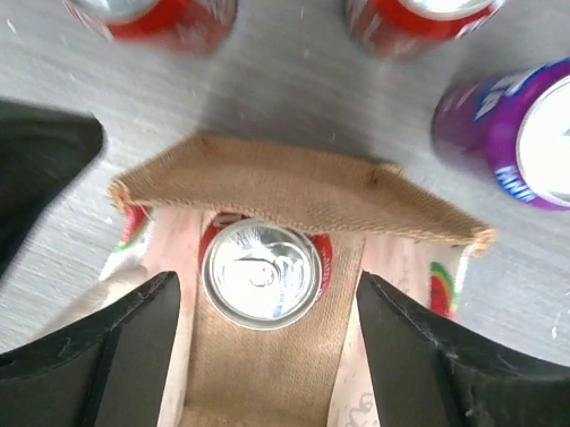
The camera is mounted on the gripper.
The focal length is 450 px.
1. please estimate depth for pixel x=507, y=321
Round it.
32 centimeters
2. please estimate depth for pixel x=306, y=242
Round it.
19 centimeters
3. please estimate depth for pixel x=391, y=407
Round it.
11 centimeters
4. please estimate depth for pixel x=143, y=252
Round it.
18 centimeters
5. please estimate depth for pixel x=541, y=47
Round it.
28 centimeters
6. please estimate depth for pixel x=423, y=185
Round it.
30 centimeters
